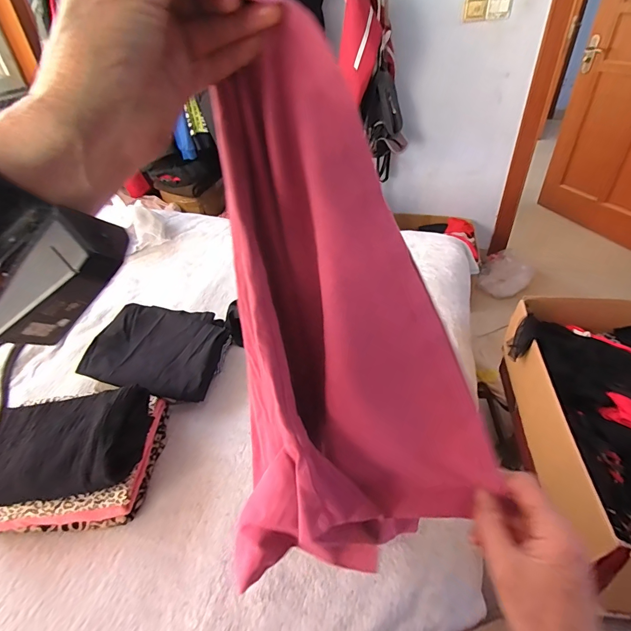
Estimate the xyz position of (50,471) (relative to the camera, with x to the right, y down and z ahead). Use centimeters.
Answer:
(-38.3, 22.1, 56.0)

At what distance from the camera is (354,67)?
3.547 feet

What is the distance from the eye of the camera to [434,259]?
99.8cm

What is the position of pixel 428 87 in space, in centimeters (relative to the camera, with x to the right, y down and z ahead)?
(45.9, -93.3, 141.8)

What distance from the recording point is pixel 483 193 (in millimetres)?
1655

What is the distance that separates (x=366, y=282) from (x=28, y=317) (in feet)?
0.649

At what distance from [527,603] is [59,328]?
1.109 ft

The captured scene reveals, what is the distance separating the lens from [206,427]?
2.358 ft

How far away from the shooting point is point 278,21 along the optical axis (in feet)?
0.625

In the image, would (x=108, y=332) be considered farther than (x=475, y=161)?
No

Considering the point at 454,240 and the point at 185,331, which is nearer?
the point at 185,331

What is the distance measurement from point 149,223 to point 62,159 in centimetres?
104.1

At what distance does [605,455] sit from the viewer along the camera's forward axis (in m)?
0.574

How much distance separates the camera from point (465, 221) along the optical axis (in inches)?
67.29

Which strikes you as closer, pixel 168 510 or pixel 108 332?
pixel 168 510

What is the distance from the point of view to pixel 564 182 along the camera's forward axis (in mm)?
2001

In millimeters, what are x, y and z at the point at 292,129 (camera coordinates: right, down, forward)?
(-15, -122, 229)

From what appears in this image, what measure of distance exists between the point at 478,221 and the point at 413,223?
0.302 metres

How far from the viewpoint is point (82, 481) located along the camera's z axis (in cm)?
55.7

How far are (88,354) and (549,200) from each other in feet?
7.994

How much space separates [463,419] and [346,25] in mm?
1163

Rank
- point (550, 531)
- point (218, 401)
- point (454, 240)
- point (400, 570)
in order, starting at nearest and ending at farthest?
1. point (550, 531)
2. point (400, 570)
3. point (218, 401)
4. point (454, 240)

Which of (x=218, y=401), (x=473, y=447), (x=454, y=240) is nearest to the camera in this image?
(x=473, y=447)
